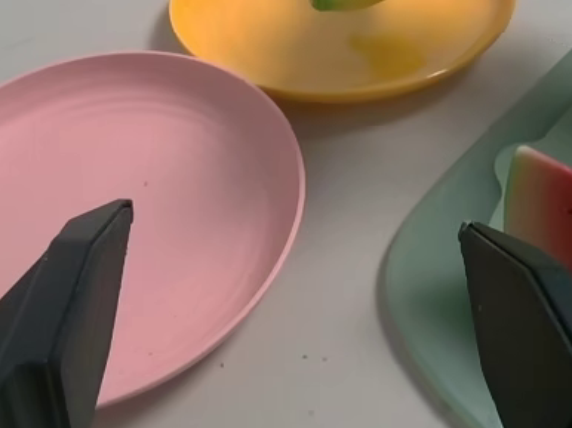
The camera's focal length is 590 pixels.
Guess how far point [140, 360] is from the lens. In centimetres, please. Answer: 22.9 centimeters.
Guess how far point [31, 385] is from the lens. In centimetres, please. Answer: 7.8 centimeters.
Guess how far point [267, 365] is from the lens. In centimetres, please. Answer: 22.9 centimeters.
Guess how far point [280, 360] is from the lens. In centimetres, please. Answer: 22.9 centimeters.
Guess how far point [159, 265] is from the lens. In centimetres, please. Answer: 25.7 centimeters.
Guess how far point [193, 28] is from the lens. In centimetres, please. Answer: 34.9 centimeters.
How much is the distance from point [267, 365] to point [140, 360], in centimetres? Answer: 5.0 centimeters.
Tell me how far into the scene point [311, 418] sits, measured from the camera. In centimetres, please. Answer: 21.4 centimeters.
